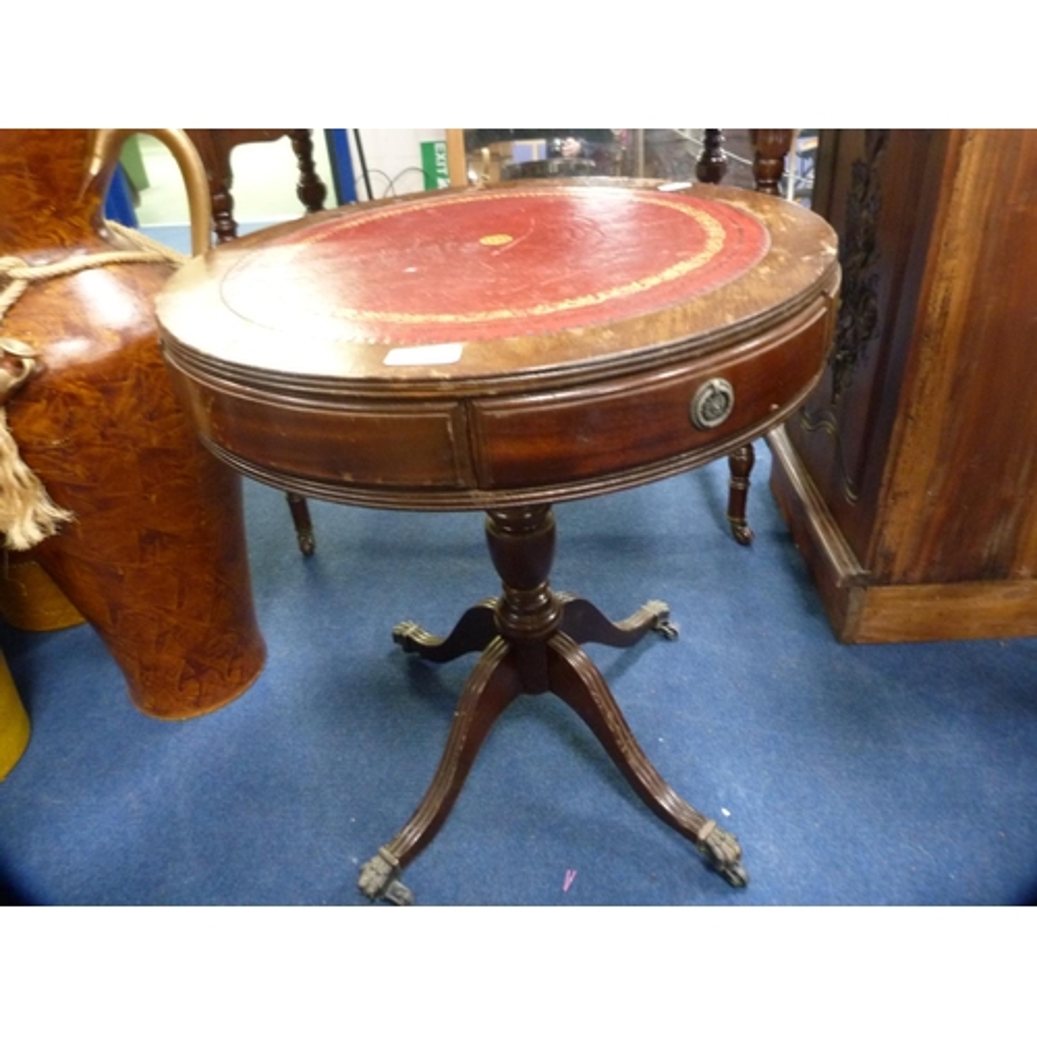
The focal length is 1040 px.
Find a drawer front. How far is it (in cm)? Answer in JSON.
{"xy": [648, 411], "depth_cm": 73.6}
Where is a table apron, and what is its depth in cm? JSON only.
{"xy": [509, 428], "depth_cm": 72.1}
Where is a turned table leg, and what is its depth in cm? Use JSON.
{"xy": [534, 666], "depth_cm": 119.6}
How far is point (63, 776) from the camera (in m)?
1.303
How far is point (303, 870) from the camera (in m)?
1.157
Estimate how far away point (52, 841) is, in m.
1.216
